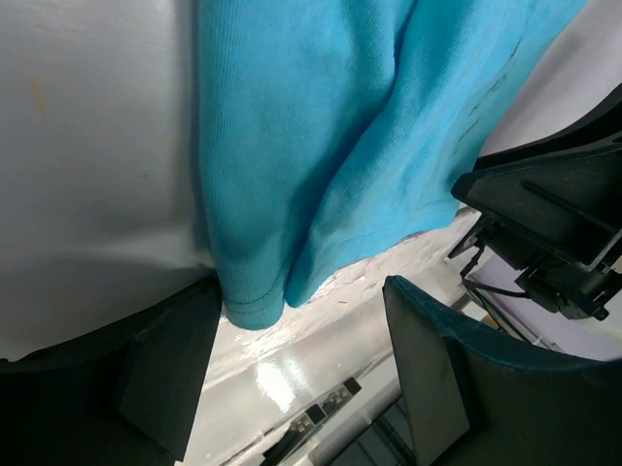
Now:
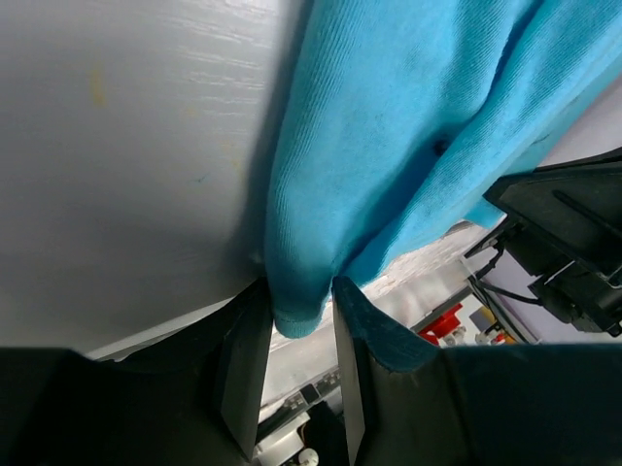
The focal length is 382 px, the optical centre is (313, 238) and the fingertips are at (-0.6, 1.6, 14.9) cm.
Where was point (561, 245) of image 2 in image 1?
[535, 237]
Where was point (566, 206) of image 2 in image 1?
[536, 196]
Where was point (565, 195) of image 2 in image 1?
[534, 185]
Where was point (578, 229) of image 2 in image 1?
[552, 219]
